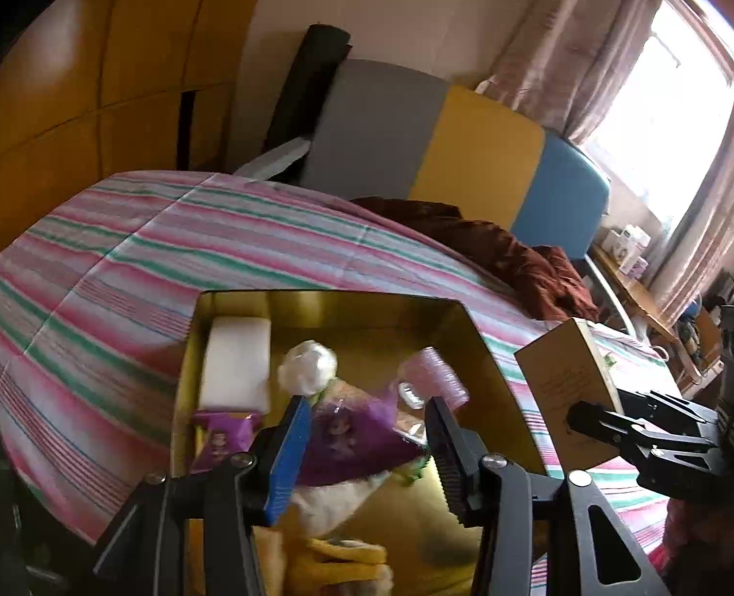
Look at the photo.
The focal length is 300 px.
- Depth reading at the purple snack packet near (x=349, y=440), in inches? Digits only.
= 4.2
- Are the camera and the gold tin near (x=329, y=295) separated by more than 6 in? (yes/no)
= Yes.
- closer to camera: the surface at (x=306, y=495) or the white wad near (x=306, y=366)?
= surface at (x=306, y=495)
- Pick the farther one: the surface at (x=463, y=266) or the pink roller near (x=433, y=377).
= surface at (x=463, y=266)
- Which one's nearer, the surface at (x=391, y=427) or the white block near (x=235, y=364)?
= surface at (x=391, y=427)
